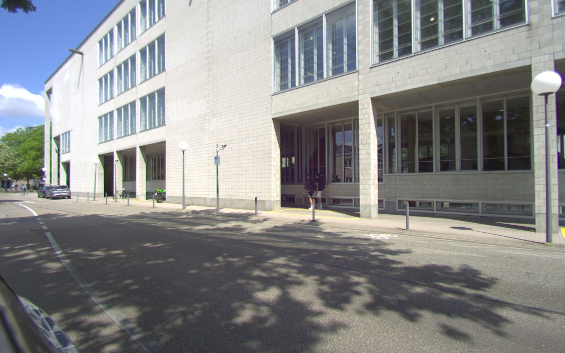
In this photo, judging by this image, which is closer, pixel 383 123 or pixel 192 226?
pixel 192 226

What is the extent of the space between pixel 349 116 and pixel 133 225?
10967mm

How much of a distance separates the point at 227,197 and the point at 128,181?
855 inches

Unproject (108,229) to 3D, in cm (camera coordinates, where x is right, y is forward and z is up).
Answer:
(-578, 1003, -178)

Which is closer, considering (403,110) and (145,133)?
(403,110)

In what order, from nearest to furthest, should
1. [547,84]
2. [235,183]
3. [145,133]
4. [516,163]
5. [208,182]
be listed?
[547,84], [516,163], [235,183], [208,182], [145,133]

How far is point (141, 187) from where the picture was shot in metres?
26.2

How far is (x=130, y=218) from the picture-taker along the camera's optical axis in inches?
545

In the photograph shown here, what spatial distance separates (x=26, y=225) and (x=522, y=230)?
17254 mm

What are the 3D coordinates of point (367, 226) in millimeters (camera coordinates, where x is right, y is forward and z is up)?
(2990, 9784, -1667)

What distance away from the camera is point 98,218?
44.8 ft

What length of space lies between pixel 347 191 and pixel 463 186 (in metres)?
5.13

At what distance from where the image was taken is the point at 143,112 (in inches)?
1042

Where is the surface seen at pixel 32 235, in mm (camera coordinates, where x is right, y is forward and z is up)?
(-7459, 8905, -1761)

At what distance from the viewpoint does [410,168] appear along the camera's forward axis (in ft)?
52.6

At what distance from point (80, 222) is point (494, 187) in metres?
16.7

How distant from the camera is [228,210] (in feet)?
54.2

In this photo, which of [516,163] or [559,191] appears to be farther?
[516,163]

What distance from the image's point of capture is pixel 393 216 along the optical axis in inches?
489

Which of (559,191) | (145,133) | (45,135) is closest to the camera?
(559,191)

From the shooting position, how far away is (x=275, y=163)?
1533cm

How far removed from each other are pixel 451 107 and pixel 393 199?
4534 millimetres

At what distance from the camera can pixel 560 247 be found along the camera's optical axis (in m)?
6.65
